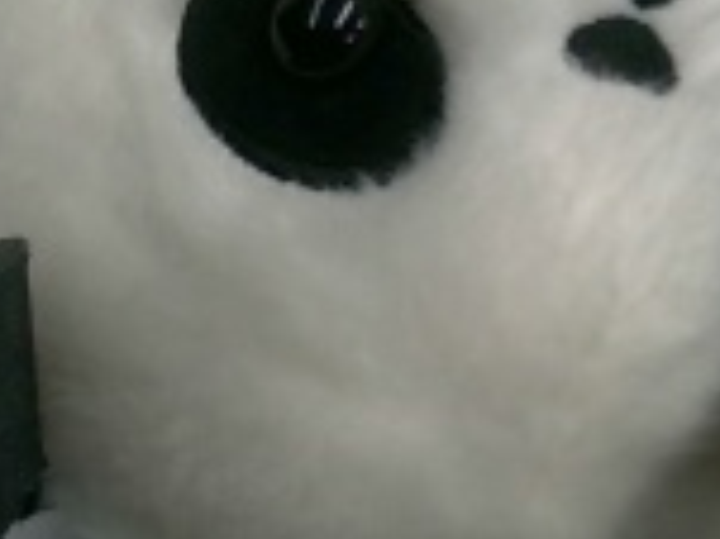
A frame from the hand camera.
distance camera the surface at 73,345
9.2 centimetres
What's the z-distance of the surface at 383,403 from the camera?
8.4 centimetres
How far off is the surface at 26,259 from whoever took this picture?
9.0 centimetres
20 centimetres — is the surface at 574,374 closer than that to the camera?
yes
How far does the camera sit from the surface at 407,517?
8.6 centimetres
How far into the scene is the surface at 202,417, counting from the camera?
8.8 centimetres
